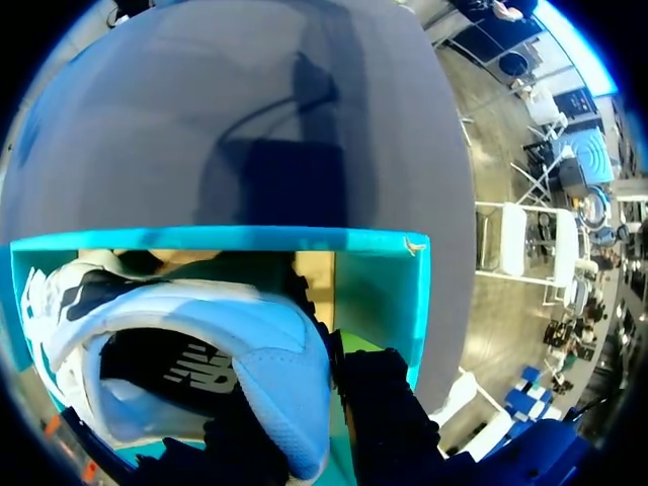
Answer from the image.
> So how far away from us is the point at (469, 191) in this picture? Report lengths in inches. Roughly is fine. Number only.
11
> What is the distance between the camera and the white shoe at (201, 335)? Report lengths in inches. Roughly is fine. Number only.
3
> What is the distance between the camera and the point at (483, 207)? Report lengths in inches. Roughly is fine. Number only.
51
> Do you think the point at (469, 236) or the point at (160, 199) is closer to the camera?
point at (160, 199)
